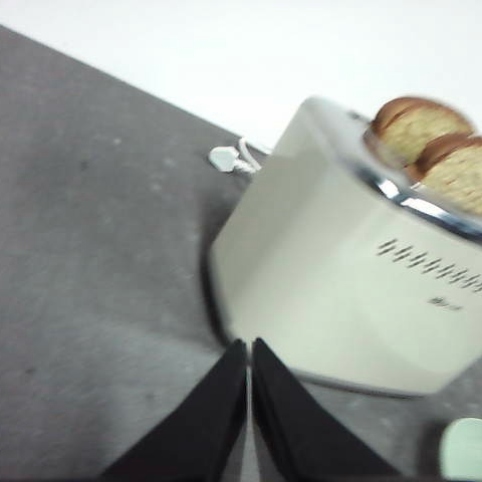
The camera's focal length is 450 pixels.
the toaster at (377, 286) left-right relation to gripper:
right
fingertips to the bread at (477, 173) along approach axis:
9 inches
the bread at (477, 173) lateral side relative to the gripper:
right
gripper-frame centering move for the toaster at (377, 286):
3 inches right, 3 inches down
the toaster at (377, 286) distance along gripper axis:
7 inches
